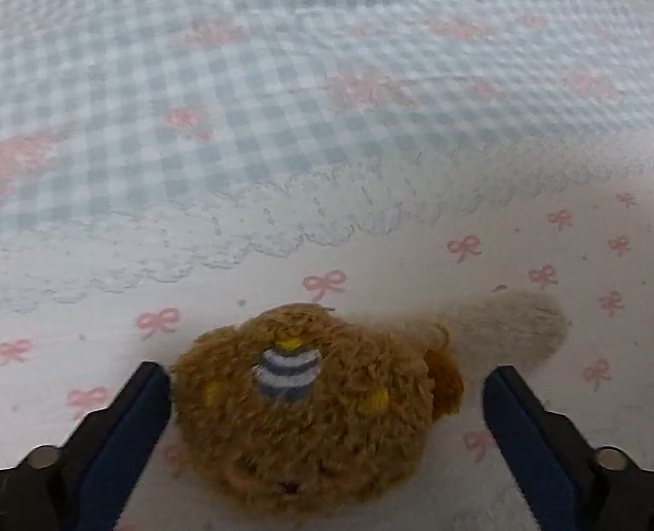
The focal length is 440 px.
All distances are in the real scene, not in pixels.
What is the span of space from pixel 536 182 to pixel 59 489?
233 millimetres

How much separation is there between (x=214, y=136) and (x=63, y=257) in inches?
3.62

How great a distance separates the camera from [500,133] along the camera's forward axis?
0.744 ft

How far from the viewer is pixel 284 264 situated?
0.167 meters

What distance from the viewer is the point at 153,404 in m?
0.098

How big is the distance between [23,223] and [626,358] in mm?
273

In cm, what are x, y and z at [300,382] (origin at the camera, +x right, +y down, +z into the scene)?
(-0.6, 2.7, 10.0)

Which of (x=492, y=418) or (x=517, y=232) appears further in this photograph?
(x=517, y=232)

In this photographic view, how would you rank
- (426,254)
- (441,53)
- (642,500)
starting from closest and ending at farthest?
(642,500)
(426,254)
(441,53)

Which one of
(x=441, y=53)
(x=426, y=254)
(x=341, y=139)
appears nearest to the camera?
(x=426, y=254)

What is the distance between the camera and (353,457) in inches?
3.77

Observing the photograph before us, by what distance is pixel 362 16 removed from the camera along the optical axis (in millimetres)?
284

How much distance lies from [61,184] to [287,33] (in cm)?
17.1

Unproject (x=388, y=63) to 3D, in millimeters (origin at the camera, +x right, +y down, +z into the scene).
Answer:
(38, -124, 249)

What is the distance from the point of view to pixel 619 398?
0.143 m

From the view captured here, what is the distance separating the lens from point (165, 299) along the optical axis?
0.153 metres

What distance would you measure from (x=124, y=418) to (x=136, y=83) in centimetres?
20.4

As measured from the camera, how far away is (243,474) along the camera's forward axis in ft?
0.316

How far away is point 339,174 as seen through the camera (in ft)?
0.645

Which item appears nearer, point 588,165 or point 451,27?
point 588,165

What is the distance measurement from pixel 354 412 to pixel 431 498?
0.172 feet

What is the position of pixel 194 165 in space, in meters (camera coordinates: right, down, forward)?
(-0.061, -0.046, 0.192)

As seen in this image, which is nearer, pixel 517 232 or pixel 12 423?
pixel 12 423
